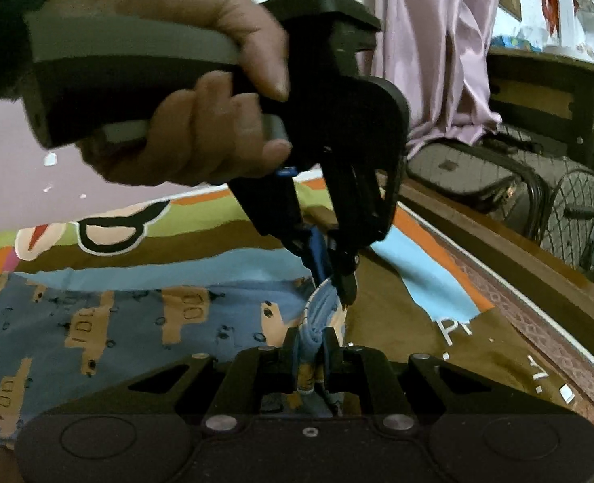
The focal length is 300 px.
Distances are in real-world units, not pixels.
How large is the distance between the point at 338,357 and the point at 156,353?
165 millimetres

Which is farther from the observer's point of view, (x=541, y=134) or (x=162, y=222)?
(x=541, y=134)

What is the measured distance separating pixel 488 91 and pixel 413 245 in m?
0.47

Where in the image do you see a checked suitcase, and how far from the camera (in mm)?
(468, 174), 410 mm

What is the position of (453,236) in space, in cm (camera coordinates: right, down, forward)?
(21.3, -1.0, 37.7)

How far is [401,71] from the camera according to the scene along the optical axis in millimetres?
468

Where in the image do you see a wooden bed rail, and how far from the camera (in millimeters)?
(521,259), 280 millimeters

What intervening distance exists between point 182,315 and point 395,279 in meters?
0.19

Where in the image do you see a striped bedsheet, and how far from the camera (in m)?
(392,319), 0.229 m

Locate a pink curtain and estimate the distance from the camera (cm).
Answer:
[436,65], 43.2 cm

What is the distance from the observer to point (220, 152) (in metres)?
0.11

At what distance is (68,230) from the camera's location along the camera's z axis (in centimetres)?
36.4

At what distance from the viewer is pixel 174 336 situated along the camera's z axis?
0.21 metres

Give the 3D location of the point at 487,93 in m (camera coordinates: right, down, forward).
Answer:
(0.373, -0.304, 0.467)

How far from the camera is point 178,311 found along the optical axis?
23.4cm

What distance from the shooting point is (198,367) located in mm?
78

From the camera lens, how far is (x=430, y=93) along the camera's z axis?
0.48 m

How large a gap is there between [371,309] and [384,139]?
0.16 meters

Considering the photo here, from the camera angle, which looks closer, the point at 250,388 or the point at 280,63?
the point at 250,388

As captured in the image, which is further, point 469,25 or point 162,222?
point 469,25

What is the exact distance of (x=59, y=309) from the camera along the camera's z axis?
224mm
